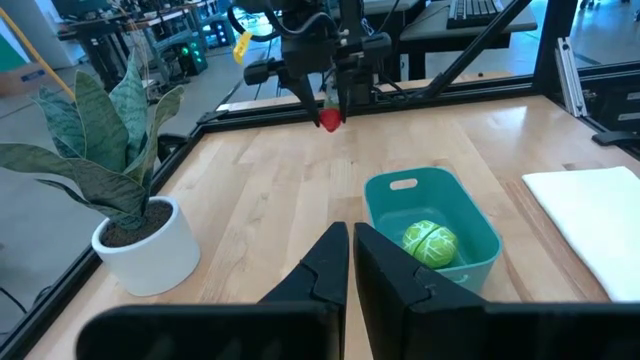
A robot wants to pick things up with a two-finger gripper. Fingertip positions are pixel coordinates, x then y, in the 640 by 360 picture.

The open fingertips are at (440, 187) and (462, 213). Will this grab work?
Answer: No

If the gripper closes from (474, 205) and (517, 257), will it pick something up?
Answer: No

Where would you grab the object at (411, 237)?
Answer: [[401, 237], [426, 280]]

